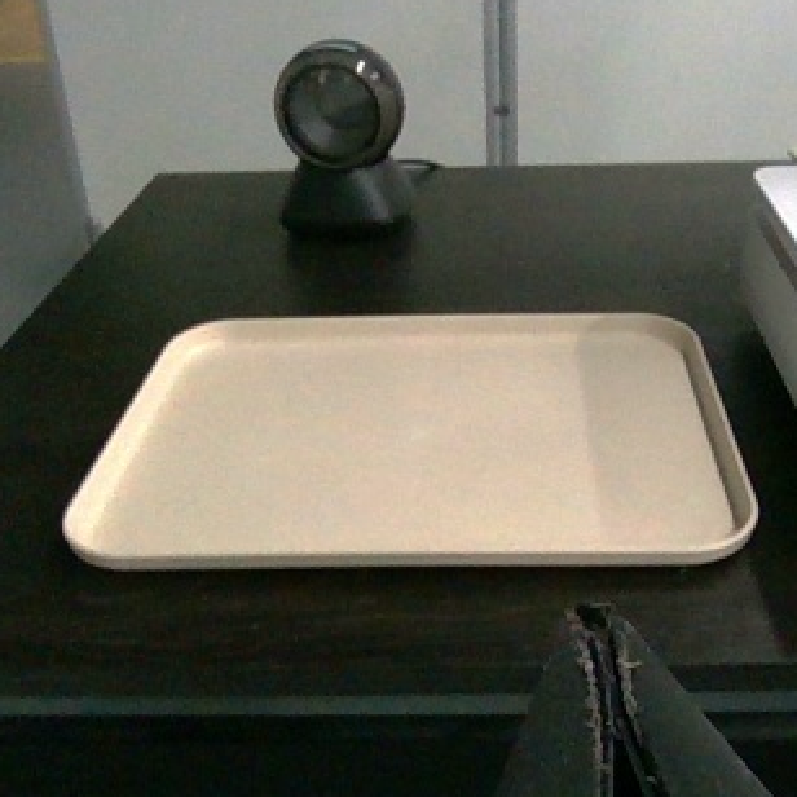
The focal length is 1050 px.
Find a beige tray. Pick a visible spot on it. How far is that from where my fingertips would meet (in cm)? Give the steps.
Where the fingertips would meet: at (595, 640), depth ~ 10.0 cm
Beige tray: at (472, 436), depth ~ 52.3 cm
Forward = object depth - fingertip depth = 52.3 - 10.0 = 42.3 cm
Right of the fingertips ~ -2.5 cm
Down from the fingertips ~ -0.7 cm
Straight-line distance = sqrt(forward**2 + right**2 + down**2) = sqrt(42.3**2 + (-2.5)**2 + (-0.7)**2) = 42.4 cm
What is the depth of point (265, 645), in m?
0.402
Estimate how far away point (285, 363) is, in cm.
59.5
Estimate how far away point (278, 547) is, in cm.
45.2
